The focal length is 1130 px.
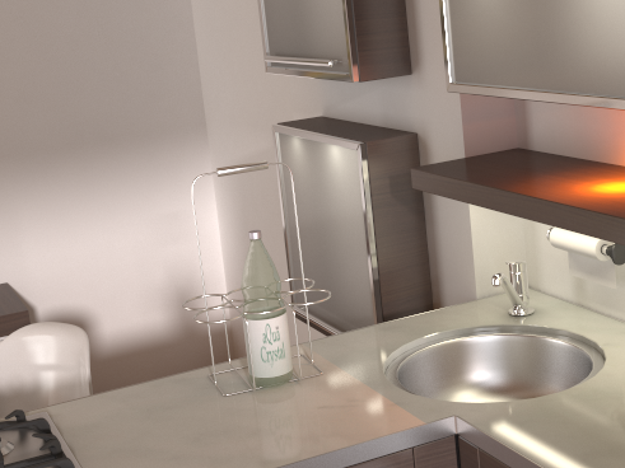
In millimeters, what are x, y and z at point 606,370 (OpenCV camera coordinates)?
(575, 267, 2216)

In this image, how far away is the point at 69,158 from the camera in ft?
15.6

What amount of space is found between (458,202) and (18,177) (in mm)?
2488

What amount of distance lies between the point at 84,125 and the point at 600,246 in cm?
288

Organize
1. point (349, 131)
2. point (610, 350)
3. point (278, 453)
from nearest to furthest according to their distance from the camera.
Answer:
point (278, 453), point (610, 350), point (349, 131)

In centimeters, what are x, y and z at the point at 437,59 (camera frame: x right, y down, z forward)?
(30, -42, 271)

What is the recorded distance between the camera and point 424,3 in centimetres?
271

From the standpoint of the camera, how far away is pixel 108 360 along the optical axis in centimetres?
496

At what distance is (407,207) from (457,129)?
0.30 meters

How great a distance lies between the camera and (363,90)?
311 centimetres

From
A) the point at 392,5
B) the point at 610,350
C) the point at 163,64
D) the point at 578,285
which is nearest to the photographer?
the point at 610,350

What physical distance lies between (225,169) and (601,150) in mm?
818

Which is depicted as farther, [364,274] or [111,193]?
[111,193]

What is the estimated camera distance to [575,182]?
2262 millimetres

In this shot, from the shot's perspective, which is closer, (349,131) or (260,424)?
(260,424)

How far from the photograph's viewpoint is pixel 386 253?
2891 millimetres

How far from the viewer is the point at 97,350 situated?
16.2ft

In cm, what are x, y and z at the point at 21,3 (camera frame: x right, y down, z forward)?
(-118, -94, 456)

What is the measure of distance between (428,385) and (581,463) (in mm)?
683

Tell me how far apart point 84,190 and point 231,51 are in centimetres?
89

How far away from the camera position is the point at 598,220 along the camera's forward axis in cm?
200

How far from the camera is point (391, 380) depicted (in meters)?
2.33

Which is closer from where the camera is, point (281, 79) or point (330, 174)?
point (330, 174)
